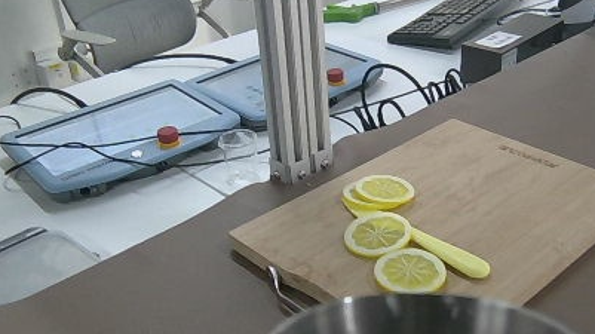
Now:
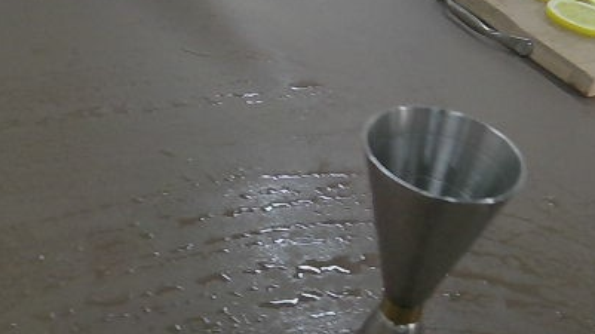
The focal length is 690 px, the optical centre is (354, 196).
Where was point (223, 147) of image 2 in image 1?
out of view
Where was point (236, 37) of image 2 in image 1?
out of view
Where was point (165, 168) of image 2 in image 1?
out of view
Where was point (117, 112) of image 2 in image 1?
out of view
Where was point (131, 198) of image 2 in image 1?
out of view
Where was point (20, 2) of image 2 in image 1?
out of view
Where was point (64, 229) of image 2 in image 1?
out of view
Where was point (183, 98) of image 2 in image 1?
out of view
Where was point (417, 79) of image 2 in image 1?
out of view
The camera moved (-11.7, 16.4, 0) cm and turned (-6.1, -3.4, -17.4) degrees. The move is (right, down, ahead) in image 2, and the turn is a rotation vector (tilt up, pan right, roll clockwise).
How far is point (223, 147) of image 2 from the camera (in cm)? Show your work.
Same point in image 1: out of view, so can't triangulate
Estimated depth ≈ 37.2 cm
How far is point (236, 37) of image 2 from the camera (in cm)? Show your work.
Same point in image 1: out of view, so can't triangulate
Estimated depth ≈ 47.0 cm
